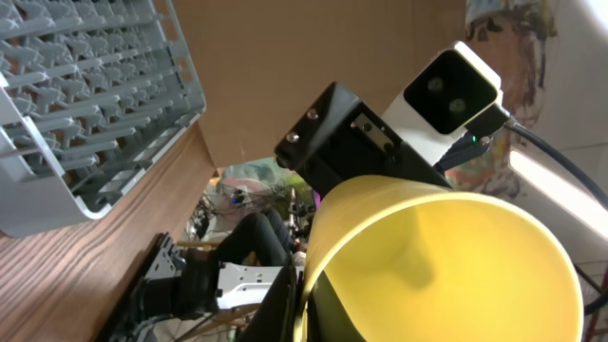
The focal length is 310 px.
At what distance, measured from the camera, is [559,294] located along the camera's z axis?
87 millimetres

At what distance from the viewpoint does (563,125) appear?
2.679 m

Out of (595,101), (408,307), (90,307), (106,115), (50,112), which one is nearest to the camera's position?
(408,307)

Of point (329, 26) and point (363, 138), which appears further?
point (329, 26)

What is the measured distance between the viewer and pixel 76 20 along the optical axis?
38.6cm

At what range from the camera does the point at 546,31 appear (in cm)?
237.5

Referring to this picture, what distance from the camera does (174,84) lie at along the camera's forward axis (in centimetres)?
71.8

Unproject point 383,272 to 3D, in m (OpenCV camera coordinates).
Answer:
(0.037, 0.047, 0.144)

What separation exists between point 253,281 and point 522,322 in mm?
456

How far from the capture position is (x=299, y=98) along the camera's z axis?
0.895 meters

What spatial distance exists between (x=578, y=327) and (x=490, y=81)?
137 millimetres

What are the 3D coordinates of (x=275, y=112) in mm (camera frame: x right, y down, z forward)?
(-85, -177, 917)

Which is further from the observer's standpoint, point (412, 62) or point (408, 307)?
point (412, 62)

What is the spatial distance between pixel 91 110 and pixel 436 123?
16.59 inches

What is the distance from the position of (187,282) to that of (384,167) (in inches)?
16.88

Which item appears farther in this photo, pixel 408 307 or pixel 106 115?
pixel 106 115

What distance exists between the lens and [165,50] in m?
0.690

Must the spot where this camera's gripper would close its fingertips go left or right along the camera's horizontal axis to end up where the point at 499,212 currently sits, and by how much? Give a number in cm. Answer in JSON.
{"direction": "right", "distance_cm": 5.7}

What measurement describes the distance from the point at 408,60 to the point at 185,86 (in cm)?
59.4

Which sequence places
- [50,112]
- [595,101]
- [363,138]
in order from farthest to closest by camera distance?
[595,101] > [50,112] > [363,138]

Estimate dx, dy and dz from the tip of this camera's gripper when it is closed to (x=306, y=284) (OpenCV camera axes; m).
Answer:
(0.001, -0.006, -0.018)

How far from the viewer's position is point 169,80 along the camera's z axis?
70.9 cm

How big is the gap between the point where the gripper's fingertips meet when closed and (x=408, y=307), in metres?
0.061

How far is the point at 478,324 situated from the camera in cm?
10.9

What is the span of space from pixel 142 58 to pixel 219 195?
89.44 inches

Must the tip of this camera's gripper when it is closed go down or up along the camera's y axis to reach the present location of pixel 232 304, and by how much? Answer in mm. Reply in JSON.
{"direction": "down", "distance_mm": 179}

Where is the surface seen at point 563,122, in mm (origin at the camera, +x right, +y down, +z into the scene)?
(2264, -438, 2663)
